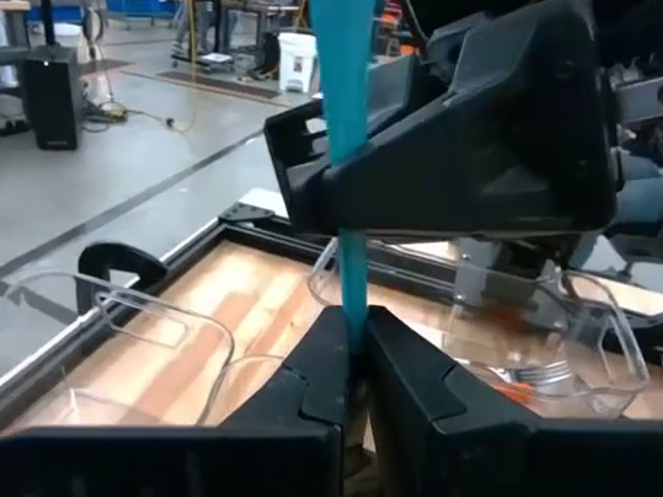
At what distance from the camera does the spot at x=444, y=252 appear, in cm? 64.8 centimeters.
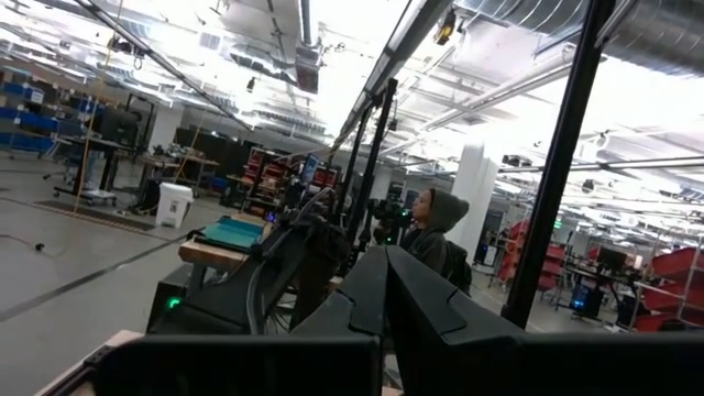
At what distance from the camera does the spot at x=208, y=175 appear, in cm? 557.4 centimeters.
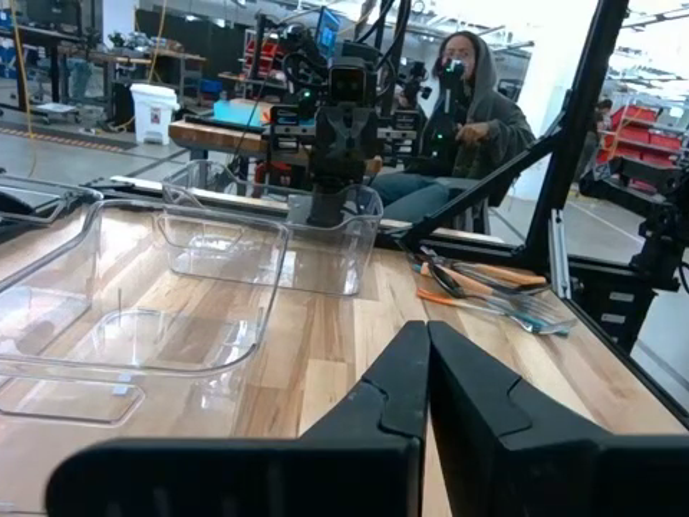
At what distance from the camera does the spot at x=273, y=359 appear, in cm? 42.9 centimeters.
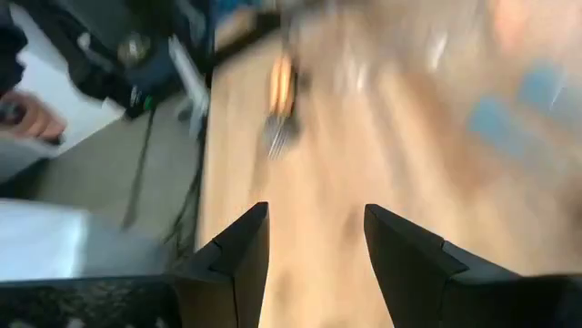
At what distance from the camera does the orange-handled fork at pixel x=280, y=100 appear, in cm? 50.2 centimeters.
